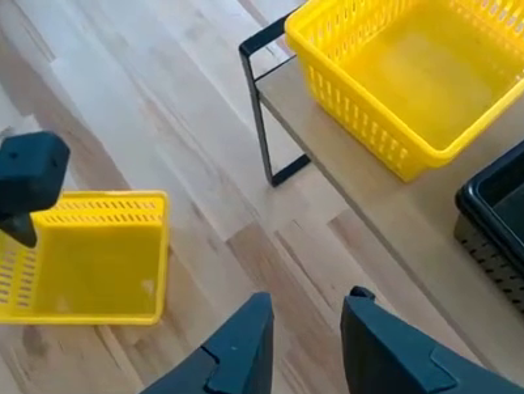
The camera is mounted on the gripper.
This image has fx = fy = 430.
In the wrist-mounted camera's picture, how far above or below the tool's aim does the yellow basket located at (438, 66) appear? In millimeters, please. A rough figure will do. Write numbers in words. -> sixty-three millimetres up
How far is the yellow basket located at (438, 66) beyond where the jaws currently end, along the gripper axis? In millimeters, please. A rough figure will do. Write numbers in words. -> two hundred seven millimetres
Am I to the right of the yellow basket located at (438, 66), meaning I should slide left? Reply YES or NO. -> NO
